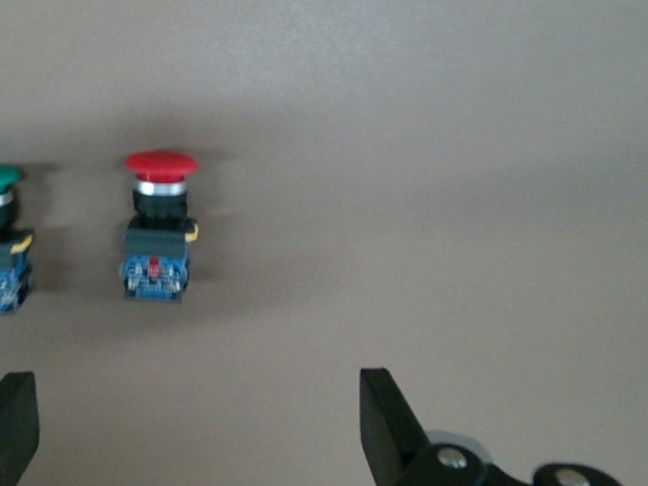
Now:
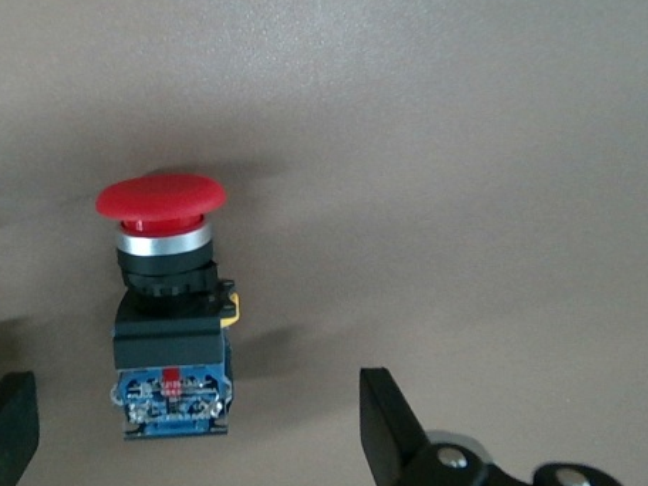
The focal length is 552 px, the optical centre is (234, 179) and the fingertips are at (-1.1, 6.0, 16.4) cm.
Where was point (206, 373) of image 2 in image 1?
[174, 263]
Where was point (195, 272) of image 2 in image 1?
[174, 207]
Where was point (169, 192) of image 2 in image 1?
[166, 161]
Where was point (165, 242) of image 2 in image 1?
[160, 188]
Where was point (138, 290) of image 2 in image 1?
[142, 212]
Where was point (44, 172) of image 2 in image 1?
[94, 141]
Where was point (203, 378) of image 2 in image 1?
[172, 266]
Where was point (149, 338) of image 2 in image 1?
[145, 240]
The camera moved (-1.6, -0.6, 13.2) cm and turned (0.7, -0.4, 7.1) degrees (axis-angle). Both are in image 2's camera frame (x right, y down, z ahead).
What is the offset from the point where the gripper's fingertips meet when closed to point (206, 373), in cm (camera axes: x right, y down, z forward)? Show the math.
Match in image 1: (174, 263)
Lens distortion: small
With the camera's turn undone = (174, 263) rotated by (-0.7, 0.4, -7.1) degrees = (189, 276)
Parallax in y = 276 − 373 = -97 px
Pixels from centre = 276 − 179 = 97 px
Depth = (focal length × move down − pixels from centre × move ahead) ÷ parallax = (552 × (-0.6) − 97 × 13.2) ÷ (-97) = (-331.2 − 1280.4) ÷ (-97) = -1611.6 ÷ (-97) = 16.6 cm
Right of the camera = (x − centre x) × depth ÷ focal length = (206 − 234) × 16.6 ÷ 552 = -0.8 cm
Down from the camera = (y − centre y) × depth ÷ focal length = (373 − 179) × 16.6 ÷ 552 = 5.8 cm
From the fingertips = (right, down, depth) − fingertips = (-0.8, 5.8, 16.6) − (-1.1, 6.0, 16.4) = (0.3, -0.2, 0.2) cm
Is that point where the fingertips would close? yes
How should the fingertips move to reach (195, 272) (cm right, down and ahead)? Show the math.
Match in image 1: (174, 207)
Lens distortion: small
With the camera's turn undone = (174, 207) rotated by (-0.7, 0.4, -7.1) degrees = (182, 221)
Parallax in y = 221 − 272 = -51 px
Pixels from centre = 221 − 179 = 42 px
Depth = (focal length × move down − pixels from centre × move ahead) ÷ parallax = (552 × (-0.6) − 42 × 13.2) ÷ (-51) = (-331.2 − 554.4) ÷ (-51) = -885.6 ÷ (-51) = 17.4 cm
Right of the camera = (x − centre x) × depth ÷ focal length = (195 − 234) × 17.4 ÷ 552 = -1.2 cm
Down from the camera = (y − centre y) × depth ÷ focal length = (272 − 179) × 17.4 ÷ 552 = 2.9 cm
From the fingertips = (right, down, depth) − fingertips = (-1.2, 2.9, 17.4) − (-1.1, 6.0, 16.4) = (-0.1, -3.1, 1.0) cm
Is that point where the fingertips would close? no
